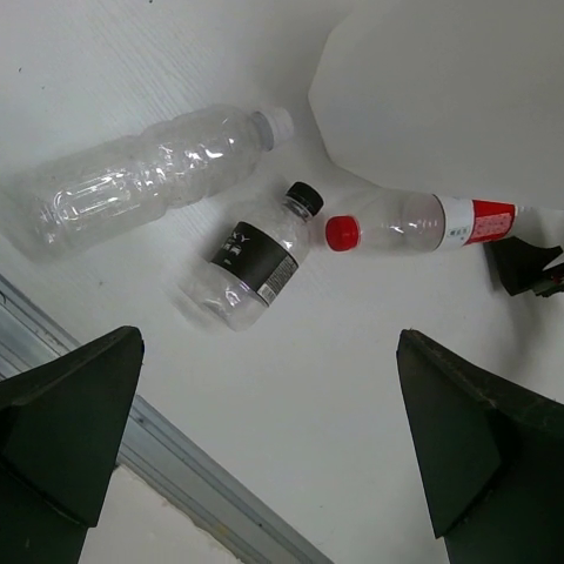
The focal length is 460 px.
Lateral offset direction of the black label relative to the TCP: left or right? -> left
fingertips to the black cap under 20 inches? True or false? -> True
Check whether the bottle seen at [234, 287] sits less than 3.8 inches away from the jaw tips. True or false? -> False
